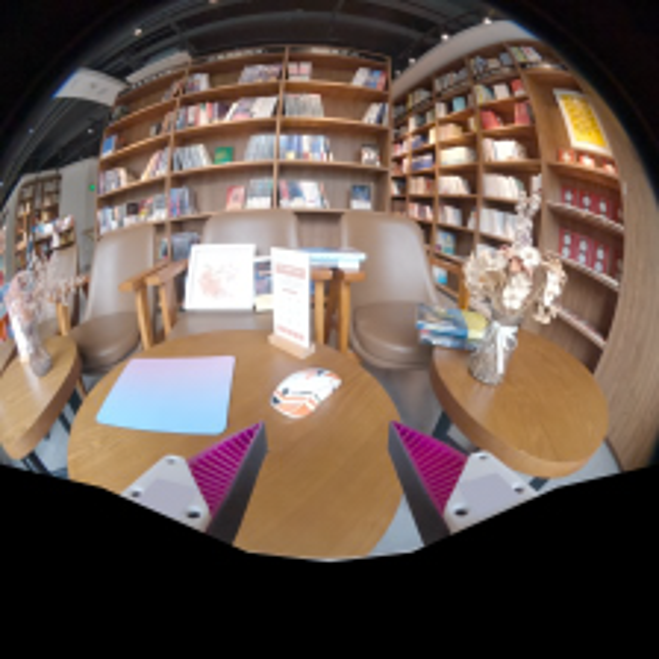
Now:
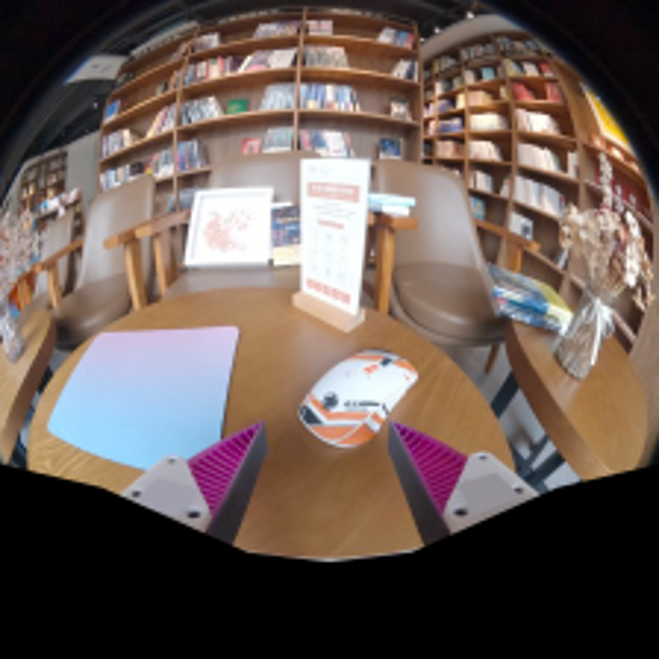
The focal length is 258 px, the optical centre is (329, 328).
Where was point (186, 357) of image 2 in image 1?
[201, 374]
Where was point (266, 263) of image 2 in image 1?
[250, 308]
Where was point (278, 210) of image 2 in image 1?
[259, 263]
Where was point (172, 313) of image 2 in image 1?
[186, 347]
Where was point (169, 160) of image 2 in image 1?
[162, 204]
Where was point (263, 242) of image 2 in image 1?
[247, 291]
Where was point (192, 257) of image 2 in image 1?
[190, 302]
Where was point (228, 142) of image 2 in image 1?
[215, 189]
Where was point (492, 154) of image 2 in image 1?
[460, 188]
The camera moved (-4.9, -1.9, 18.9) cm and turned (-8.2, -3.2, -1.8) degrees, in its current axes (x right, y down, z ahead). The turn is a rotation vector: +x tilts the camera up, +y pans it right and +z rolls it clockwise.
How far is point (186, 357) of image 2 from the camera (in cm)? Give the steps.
Same point in image 1: (201, 374)
Lens distortion: too large to triangulate
Depth: about 27.0 cm
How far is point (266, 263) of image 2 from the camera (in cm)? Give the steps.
Same point in image 1: (250, 308)
Lens distortion: small
With the camera's turn undone = (250, 308) rotated by (8.2, 3.2, 1.8) degrees = (265, 268)
Shift in y = 268 - 263 = 5 px, too small to triangulate
Depth: about 77.3 cm
